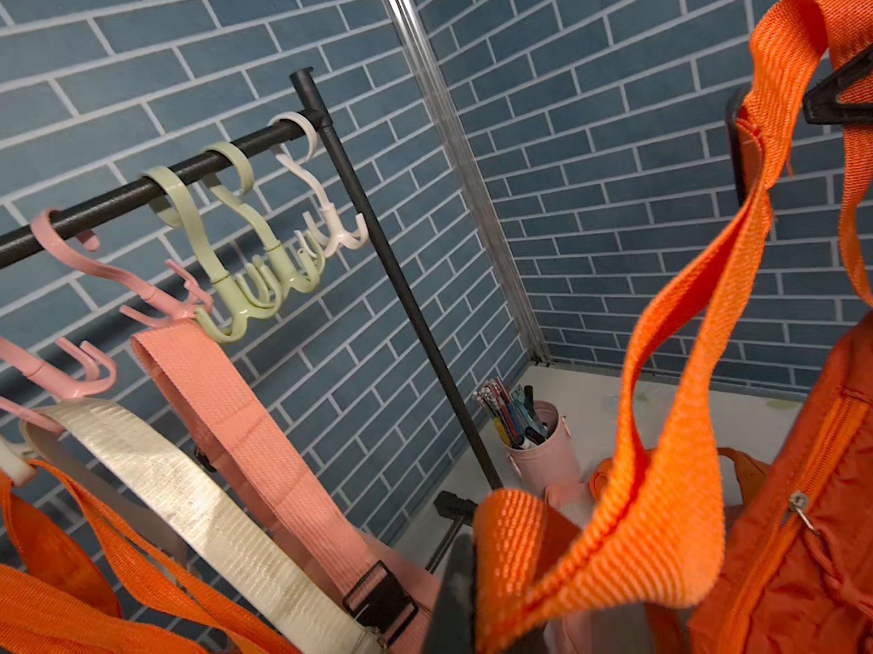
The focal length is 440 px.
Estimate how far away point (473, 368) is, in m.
0.887
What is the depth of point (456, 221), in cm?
84.4
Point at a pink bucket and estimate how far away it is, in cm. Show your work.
Location: (545, 464)
Edges: (508, 458), (571, 437)
Apparent size = sqrt((571 - 508)^2 + (458 - 437)^2) = 66 px
True size: about 9.4 cm
Depth = focal length * true size / apparent size = 440 * 9.4 / 66 = 62.7 cm
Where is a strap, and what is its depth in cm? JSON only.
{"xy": [523, 543], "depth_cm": 8.5}
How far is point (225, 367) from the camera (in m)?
0.358
